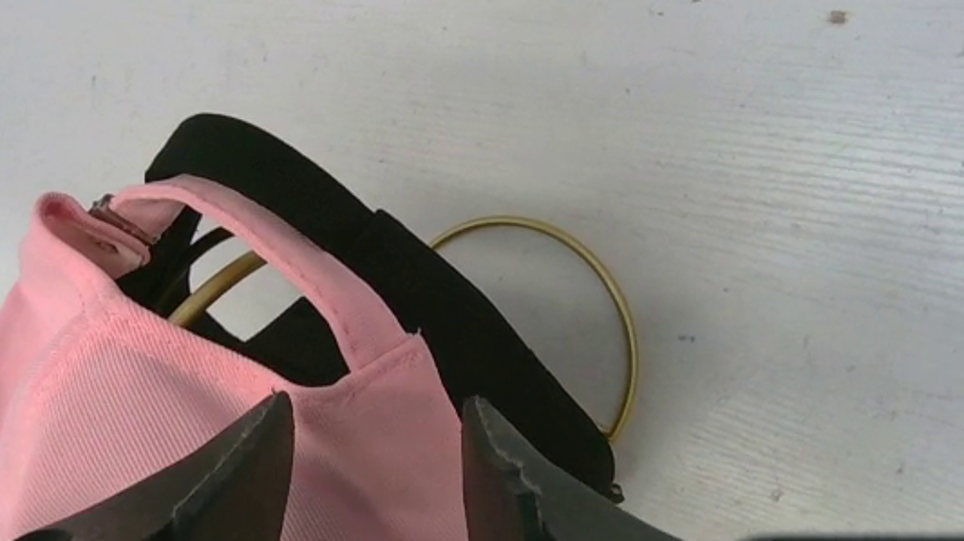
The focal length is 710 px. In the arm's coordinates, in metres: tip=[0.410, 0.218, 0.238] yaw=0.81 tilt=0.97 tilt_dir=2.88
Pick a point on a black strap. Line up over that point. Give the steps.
Black strap: at (483, 359)
Spot straight below the gripper: (404, 404)
Error right in the picture ~ 0.001 m
Error up in the picture ~ 0.006 m
Picture right, in the arm's axes = (cos(yaw), sin(yaw)) = (cos(0.81), sin(0.81)) = (0.689, 0.724)
Picture up, in the arm's axes = (-sin(yaw), cos(yaw)) = (-0.724, 0.689)
Move = error right * picture right + error up * picture up = 0.001 * (0.689, 0.724) + 0.006 * (-0.724, 0.689) = (-0.004, 0.005) m
Goal = tip + move = (0.410, 0.218) + (-0.004, 0.005) = (0.406, 0.223) m
Length of the move = sqrt((-0.004)**2 + 0.005**2) = 0.006 m
Lined up before the move (within 0.02 m)? 0.006 < 0.02, so yes
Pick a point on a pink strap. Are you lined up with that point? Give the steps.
Pink strap: at (355, 312)
Spot straight below the gripper: (404, 404)
Error right in the picture ~ -0.008 m
Error up in the picture ~ 0.020 m
Picture right, in the arm's axes = (cos(yaw), sin(yaw)) = (cos(0.81), sin(0.81)) = (0.689, 0.724)
Picture up, in the arm's axes = (-sin(yaw), cos(yaw)) = (-0.724, 0.689)
Move = error right * picture right + error up * picture up = -0.008 * (0.689, 0.724) + 0.020 * (-0.724, 0.689) = (-0.020, 0.008) m
Goal = tip + move = (0.410, 0.218) + (-0.020, 0.008) = (0.390, 0.226) m
Length of the move = sqrt((-0.020)**2 + 0.008**2) = 0.022 m
Lined up (within 0.02 m)? 0.022 >= 0.02, so no
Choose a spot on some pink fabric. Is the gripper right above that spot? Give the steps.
Pink fabric: at (93, 393)
Spot straight below the gripper: (404, 404)
Error right in the picture ~ -0.054 m
Error up in the picture ~ 0.003 m
Picture right, in the arm's axes = (cos(yaw), sin(yaw)) = (cos(0.81), sin(0.81)) = (0.689, 0.724)
Picture up, in the arm's axes = (-sin(yaw), cos(yaw)) = (-0.724, 0.689)
Move = error right * picture right + error up * picture up = -0.054 * (0.689, 0.724) + 0.003 * (-0.724, 0.689) = (-0.039, -0.037) m
Goal = tip + move = (0.410, 0.218) + (-0.039, -0.037) = (0.371, 0.181) m
Length of the move = sqrt((-0.039)**2 + (-0.037)**2) = 0.054 m
Lined up (within 0.02 m)? 0.054 >= 0.02, so no
